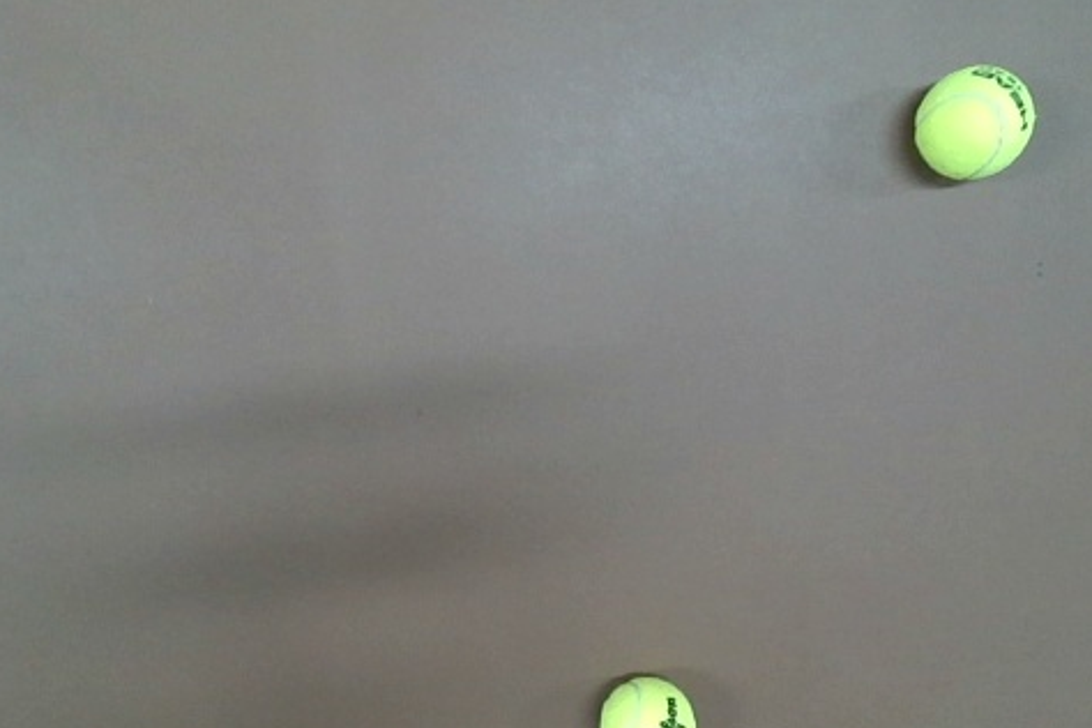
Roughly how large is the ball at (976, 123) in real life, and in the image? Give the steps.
True span ≈ 6.5 cm
Edge pixels: (936, 84), (1013, 160)
Apparent span = sqrt((1013 - 936)^2 + (160 - 84)^2) = 108 px
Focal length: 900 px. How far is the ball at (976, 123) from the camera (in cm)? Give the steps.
Distance = focal length * true span / apparent span = 900 * 6.5 / 108 = 54.2 cm
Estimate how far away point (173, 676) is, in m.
0.66
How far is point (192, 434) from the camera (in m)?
0.62
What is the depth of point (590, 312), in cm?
60.3
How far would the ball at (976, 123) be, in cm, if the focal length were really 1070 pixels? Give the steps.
Distance = focal length * true span / apparent span = 1070 * 6.5 / 108 = 64.4 cm
